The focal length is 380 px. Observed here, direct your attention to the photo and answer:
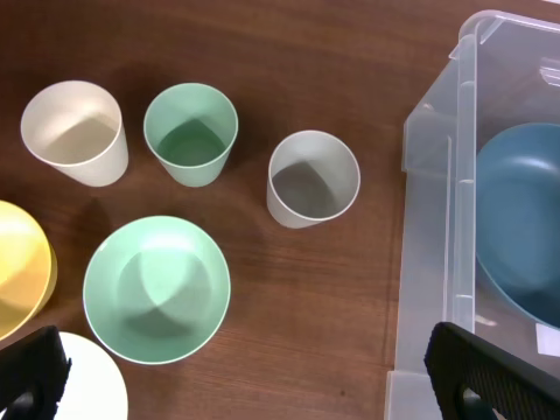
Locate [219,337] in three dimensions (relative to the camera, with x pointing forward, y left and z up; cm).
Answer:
(34.9, 5.6, -11.9)

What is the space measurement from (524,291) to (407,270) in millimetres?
129

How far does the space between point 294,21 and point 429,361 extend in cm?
44.4

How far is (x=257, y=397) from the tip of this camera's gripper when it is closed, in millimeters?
282

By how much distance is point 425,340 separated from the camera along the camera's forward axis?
0.993ft

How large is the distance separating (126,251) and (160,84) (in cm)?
18.9

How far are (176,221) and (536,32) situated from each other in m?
0.335

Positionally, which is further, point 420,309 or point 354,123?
point 354,123

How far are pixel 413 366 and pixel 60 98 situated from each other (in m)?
0.373

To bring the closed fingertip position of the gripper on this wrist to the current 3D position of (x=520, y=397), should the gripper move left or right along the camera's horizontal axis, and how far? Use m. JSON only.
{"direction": "right", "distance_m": 0.050}

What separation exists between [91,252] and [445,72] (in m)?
0.369

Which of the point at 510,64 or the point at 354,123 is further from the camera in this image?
the point at 354,123

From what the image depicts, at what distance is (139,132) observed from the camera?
1.273 ft

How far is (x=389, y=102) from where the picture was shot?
1.463 feet

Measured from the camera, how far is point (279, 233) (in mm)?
384

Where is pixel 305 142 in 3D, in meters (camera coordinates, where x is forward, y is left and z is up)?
(0.336, -0.021, 0.059)

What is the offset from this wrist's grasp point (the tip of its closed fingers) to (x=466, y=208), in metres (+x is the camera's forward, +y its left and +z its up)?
(0.178, -0.137, 0.035)

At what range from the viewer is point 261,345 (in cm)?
35.3

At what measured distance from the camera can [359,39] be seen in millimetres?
463

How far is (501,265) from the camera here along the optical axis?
0.404 meters

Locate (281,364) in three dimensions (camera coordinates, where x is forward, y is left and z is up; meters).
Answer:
(0.352, -0.001, -0.144)

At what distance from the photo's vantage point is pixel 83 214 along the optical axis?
0.357 metres

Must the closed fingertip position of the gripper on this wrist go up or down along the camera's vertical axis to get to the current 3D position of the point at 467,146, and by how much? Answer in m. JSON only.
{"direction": "up", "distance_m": 0.080}

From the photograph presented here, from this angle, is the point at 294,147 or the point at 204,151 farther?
the point at 204,151

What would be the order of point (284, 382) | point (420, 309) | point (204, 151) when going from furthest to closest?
point (204, 151)
point (284, 382)
point (420, 309)

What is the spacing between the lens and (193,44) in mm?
426

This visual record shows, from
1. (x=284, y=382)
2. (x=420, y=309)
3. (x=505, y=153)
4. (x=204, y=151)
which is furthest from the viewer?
(x=505, y=153)
